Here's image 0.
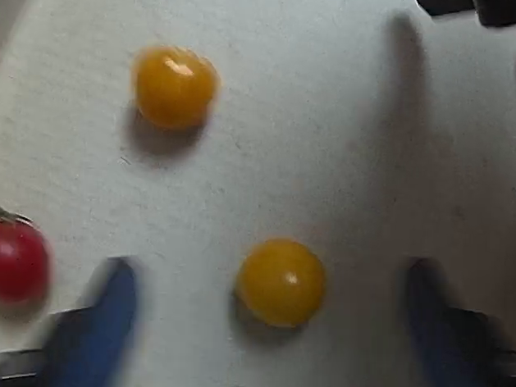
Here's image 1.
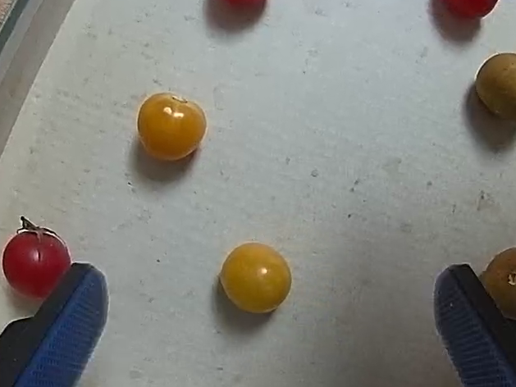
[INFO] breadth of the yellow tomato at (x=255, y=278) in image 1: 22 millimetres
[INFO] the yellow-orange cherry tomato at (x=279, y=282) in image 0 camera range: 115 millimetres
